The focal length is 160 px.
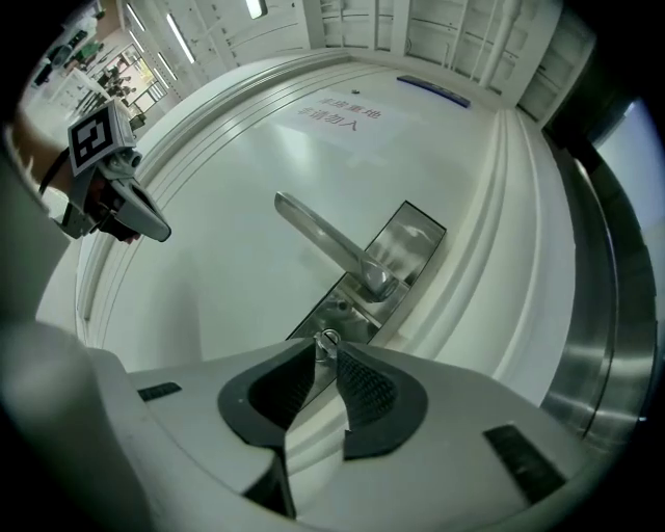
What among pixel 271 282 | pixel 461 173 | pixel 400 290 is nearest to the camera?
pixel 400 290

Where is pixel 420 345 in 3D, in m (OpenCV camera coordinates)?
(0.084, 0.077, 0.127)

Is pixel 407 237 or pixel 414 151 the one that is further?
pixel 414 151

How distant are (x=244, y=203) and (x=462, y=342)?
13.25 inches

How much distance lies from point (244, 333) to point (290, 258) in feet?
0.369

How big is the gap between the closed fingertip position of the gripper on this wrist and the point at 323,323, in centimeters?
5.9

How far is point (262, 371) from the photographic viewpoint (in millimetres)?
62

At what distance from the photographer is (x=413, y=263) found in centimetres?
17.4

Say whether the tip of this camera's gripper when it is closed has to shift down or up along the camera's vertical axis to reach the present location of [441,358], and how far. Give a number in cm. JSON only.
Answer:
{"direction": "down", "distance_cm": 3.5}

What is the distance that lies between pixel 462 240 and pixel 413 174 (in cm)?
13.2

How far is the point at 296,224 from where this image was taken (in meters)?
0.134

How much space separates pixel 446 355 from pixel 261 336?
20.0 centimetres

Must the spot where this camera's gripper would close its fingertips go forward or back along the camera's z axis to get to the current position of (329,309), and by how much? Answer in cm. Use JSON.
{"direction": "forward", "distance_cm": 6.2}

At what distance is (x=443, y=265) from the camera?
168 millimetres

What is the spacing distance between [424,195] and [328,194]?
14.4 cm

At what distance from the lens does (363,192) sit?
21.3 centimetres

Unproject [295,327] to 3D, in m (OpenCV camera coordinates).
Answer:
(-0.041, 0.074, 0.171)

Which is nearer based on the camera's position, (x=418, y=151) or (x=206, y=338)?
(x=206, y=338)

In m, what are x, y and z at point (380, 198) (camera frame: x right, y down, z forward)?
(0.070, -0.092, 0.208)

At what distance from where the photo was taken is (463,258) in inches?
5.85

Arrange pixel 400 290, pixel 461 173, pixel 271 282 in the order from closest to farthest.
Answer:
pixel 400 290 < pixel 271 282 < pixel 461 173

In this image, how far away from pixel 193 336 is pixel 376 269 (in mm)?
267

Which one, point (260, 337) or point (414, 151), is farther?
point (414, 151)

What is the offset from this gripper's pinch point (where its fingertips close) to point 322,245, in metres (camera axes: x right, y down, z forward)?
(0.000, -0.068, 0.020)

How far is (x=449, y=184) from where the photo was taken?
20.8cm

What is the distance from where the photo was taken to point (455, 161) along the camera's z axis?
0.222 metres

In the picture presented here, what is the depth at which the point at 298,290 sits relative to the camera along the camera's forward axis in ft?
0.601
